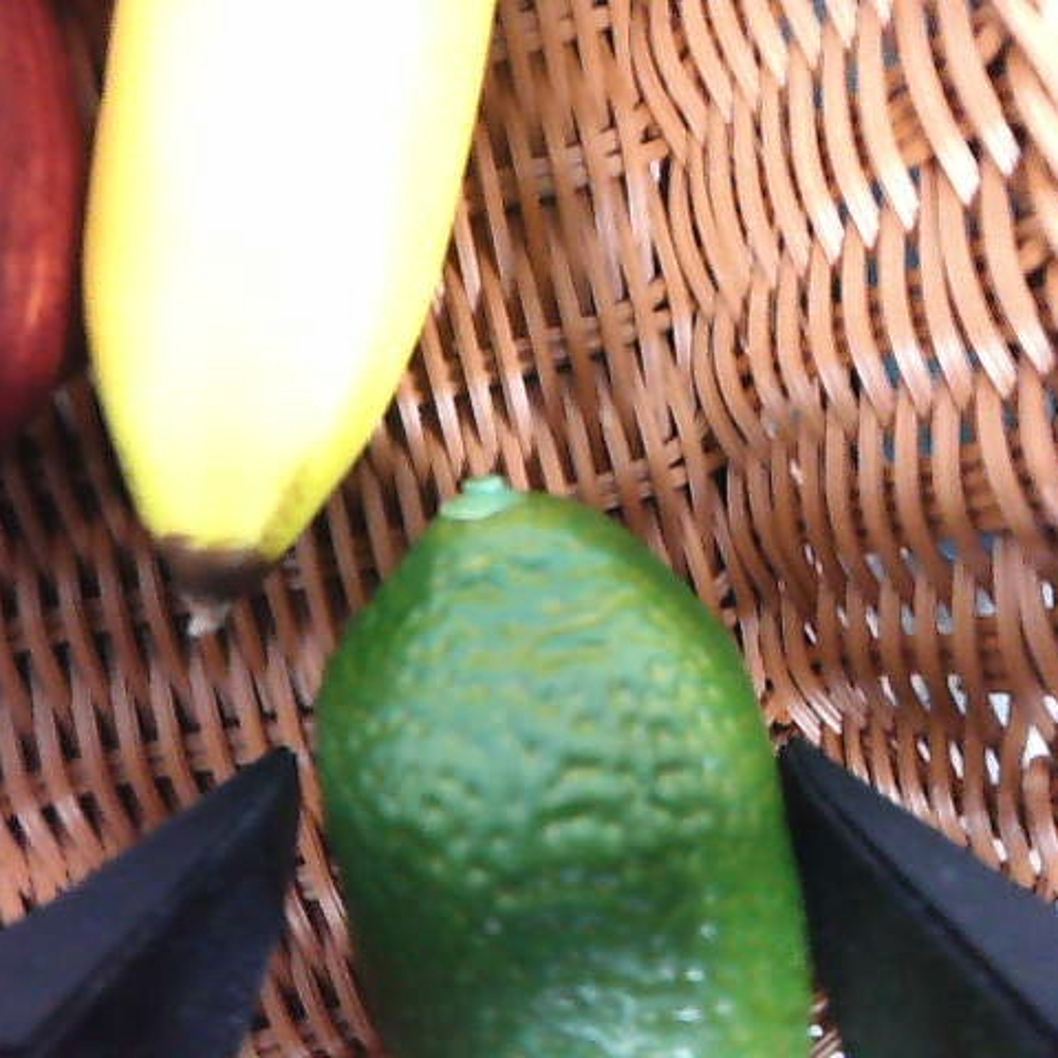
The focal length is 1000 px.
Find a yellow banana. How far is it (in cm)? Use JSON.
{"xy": [258, 245], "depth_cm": 10.5}
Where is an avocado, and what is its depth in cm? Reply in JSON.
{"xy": [560, 816], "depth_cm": 10.2}
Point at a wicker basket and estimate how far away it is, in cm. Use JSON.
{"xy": [920, 331], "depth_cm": 12.0}
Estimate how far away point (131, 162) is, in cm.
10.7
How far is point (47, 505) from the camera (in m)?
0.149
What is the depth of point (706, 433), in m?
0.154
